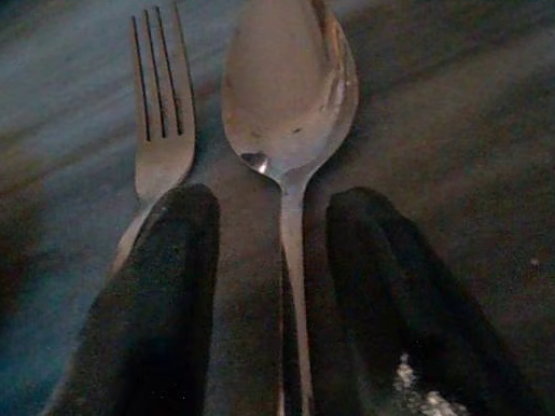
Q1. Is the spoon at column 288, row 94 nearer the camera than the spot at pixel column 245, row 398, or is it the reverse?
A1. the spot at pixel column 245, row 398

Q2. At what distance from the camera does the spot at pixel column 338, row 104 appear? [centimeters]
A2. approx. 12.3 centimeters

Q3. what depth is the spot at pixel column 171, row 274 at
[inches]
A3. approx. 2.6 inches

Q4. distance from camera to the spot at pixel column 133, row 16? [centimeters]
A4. approx. 18.6 centimeters

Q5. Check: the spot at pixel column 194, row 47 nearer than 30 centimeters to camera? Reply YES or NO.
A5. YES

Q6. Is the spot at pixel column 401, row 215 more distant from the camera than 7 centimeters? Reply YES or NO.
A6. YES

